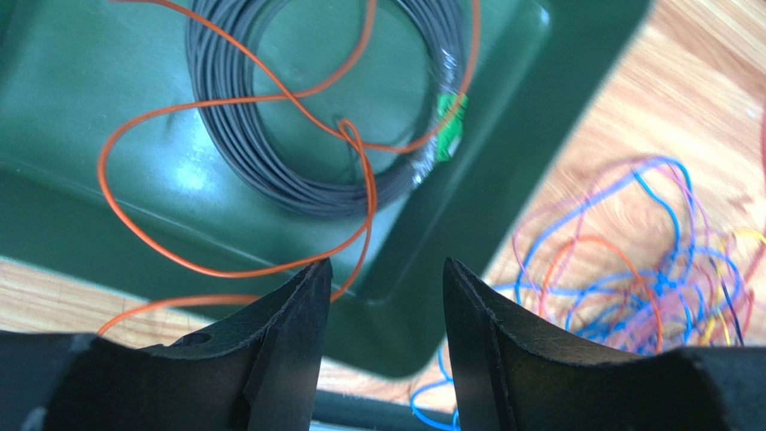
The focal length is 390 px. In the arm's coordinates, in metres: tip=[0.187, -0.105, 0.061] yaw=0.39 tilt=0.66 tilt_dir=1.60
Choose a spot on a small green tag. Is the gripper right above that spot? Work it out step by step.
Small green tag: at (450, 135)
Spot straight below the gripper: (360, 229)
Error right in the image ≈ 0.044 m
Error up in the image ≈ 0.047 m
Image right, in the arm's axes = (cos(yaw), sin(yaw)) = (cos(0.39), sin(0.39)) = (0.925, 0.380)
Image up, in the arm's axes = (-sin(yaw), cos(yaw)) = (-0.380, 0.925)
Move = error right × image right + error up × image up = 0.044 × (0.925, 0.380) + 0.047 × (-0.380, 0.925) = (0.023, 0.060) m
Goal = tip + move = (0.187, -0.105) + (0.023, 0.060) = (0.210, -0.045) m
Distance to move = √(0.023² + 0.060²) = 0.064 m
Lined up (within 0.02 m)? 0.064 ≥ 0.02, so no
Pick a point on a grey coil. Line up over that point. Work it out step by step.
Grey coil: at (222, 66)
Spot straight below the gripper: (360, 229)
Error right in the image ≈ -0.058 m
Error up in the image ≈ 0.076 m
Image right, in the arm's axes = (cos(yaw), sin(yaw)) = (cos(0.39), sin(0.39)) = (0.925, 0.380)
Image up, in the arm's axes = (-sin(yaw), cos(yaw)) = (-0.380, 0.925)
Move = error right × image right + error up × image up = -0.058 × (0.925, 0.380) + 0.076 × (-0.380, 0.925) = (-0.083, 0.048) m
Goal = tip + move = (0.187, -0.105) + (-0.083, 0.048) = (0.104, -0.057) m
Distance to move = √((-0.083)² + 0.048²) = 0.096 m
Already lined up (within 0.02 m)? 0.096 ≥ 0.02, so no
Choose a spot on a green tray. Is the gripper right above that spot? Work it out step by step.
Green tray: at (94, 63)
Spot straight below the gripper: (360, 229)
Error right in the image ≈ -0.106 m
Error up in the image ≈ 0.075 m
Image right, in the arm's axes = (cos(yaw), sin(yaw)) = (cos(0.39), sin(0.39)) = (0.925, 0.380)
Image up, in the arm's axes = (-sin(yaw), cos(yaw)) = (-0.380, 0.925)
Move = error right × image right + error up × image up = -0.106 × (0.925, 0.380) + 0.075 × (-0.380, 0.925) = (-0.127, 0.029) m
Goal = tip + move = (0.187, -0.105) + (-0.127, 0.029) = (0.060, -0.076) m
Distance to move = √((-0.127)² + 0.029²) = 0.130 m
Lined up (within 0.02 m)? 0.130 ≥ 0.02, so no
